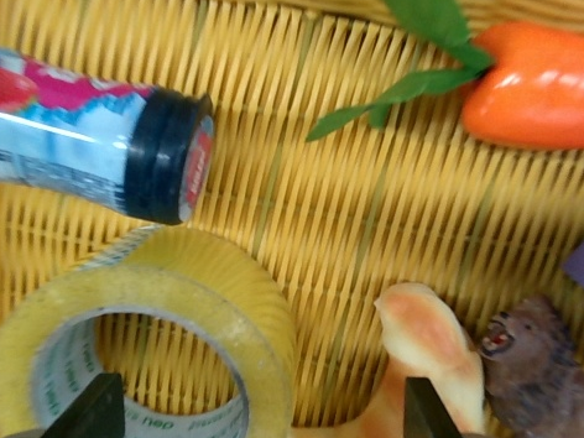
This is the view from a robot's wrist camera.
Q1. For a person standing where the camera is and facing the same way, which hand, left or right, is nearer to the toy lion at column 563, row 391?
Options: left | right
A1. right

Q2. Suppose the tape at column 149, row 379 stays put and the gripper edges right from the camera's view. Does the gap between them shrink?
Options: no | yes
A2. no

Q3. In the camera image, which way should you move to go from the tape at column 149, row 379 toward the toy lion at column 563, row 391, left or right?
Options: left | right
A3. right

